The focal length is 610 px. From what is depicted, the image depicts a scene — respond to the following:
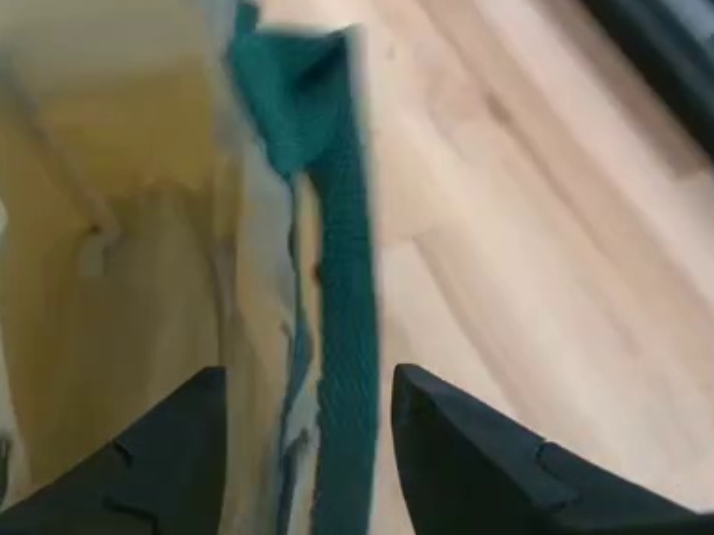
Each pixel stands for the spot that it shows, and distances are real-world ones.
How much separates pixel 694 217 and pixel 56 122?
25.7cm

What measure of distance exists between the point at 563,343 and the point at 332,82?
0.559 ft

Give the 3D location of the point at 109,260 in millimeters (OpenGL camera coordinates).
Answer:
(-101, 3, -235)

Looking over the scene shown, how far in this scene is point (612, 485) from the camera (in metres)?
0.068

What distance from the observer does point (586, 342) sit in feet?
0.846

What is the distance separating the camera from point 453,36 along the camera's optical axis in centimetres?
30.6

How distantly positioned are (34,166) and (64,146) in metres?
0.013

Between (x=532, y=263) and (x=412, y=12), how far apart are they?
138 mm

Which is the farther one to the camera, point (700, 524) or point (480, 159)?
point (480, 159)

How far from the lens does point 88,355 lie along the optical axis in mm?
224

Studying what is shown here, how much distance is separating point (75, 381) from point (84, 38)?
0.423 feet

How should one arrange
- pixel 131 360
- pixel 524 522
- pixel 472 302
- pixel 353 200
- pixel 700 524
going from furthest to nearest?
pixel 472 302, pixel 131 360, pixel 353 200, pixel 524 522, pixel 700 524

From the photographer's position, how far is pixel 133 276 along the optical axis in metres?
0.235

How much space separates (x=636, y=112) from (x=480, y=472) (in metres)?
0.266

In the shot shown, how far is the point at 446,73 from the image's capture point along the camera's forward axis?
0.298 m

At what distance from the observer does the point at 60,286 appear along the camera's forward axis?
0.211 m

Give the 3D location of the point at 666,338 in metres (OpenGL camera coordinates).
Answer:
(0.121, -0.028, -0.262)

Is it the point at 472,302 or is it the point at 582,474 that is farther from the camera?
the point at 472,302

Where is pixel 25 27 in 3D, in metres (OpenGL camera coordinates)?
(-0.083, 0.061, -0.142)

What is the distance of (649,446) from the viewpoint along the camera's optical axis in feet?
0.805

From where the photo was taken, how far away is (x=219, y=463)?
0.086 m

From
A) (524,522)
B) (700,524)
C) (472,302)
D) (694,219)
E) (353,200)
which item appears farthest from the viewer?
(694,219)
